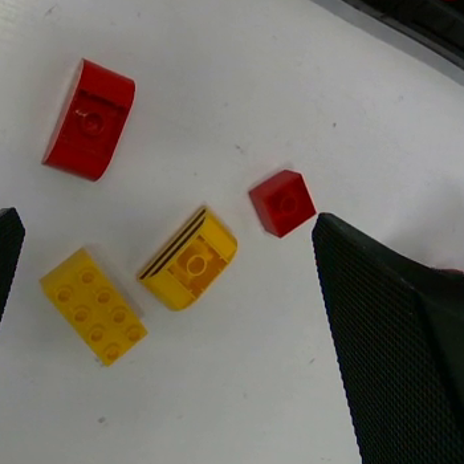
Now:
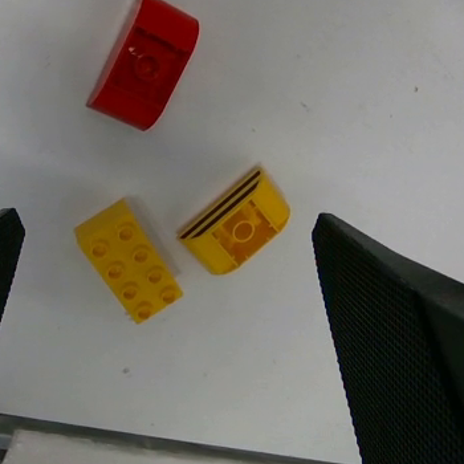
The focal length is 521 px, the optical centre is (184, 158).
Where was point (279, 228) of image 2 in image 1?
[228, 260]
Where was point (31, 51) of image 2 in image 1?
out of view
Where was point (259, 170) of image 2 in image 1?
[204, 208]
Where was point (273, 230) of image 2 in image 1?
[224, 261]
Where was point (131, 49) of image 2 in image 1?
[78, 111]
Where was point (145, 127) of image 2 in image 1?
[95, 178]
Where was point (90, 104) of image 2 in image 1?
[45, 161]
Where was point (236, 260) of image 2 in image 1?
[193, 293]
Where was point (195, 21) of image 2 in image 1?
[131, 81]
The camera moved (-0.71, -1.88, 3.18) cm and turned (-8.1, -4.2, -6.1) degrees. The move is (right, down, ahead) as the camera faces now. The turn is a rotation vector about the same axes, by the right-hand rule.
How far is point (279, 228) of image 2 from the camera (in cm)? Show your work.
Match in image 1: (228, 260)
Lens distortion: small
Without the rotation = (228, 260) rotated by (8.1, 4.2, 6.1) degrees = (258, 192)
Disparity in y = 192 - 228 = -36 px
Pixels from centre = 192 - 158 = 34 px
Depth = (focal length * move down - pixels from centre * move ahead) / disparity = (521 * (-1.88) - 34 * 3.18) / (-36) = (-979.48 - 108.12) / (-36) = -1087.6 / (-36) = 30.2 cm
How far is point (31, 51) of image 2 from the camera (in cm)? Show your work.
Match in image 1: out of view, so can't triangulate
Depth ≈ 24.5 cm
